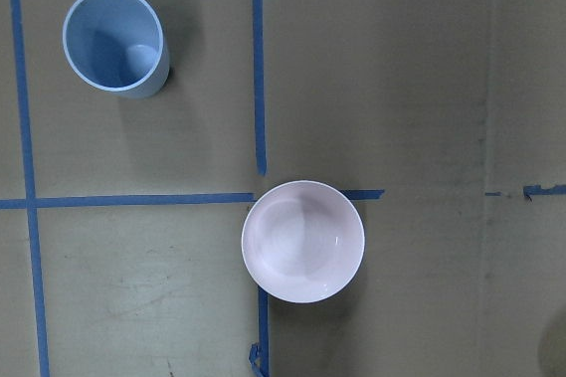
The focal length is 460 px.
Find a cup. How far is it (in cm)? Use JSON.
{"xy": [113, 42], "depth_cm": 44.0}
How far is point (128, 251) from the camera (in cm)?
48.8
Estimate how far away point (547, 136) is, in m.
0.481
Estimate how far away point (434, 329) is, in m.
0.506
